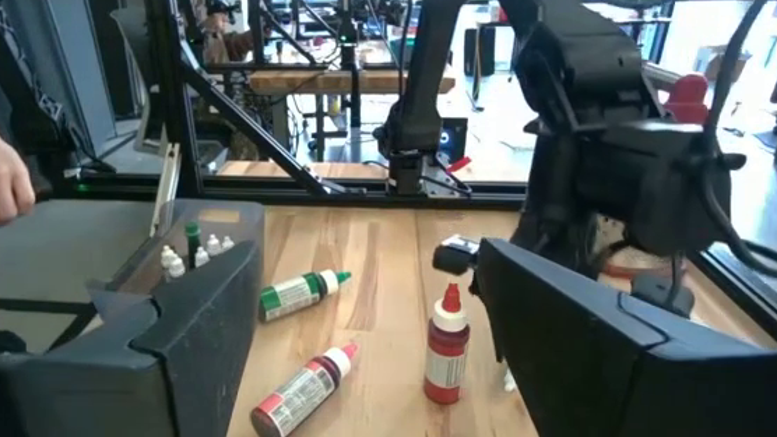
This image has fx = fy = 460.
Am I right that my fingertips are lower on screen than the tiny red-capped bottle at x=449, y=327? no
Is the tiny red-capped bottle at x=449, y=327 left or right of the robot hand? right
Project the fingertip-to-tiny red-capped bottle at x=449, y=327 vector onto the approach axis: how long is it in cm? roughly 20.7 cm
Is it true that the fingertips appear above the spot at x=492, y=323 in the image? yes
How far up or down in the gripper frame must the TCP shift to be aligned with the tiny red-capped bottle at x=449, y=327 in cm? down: 18.2 cm
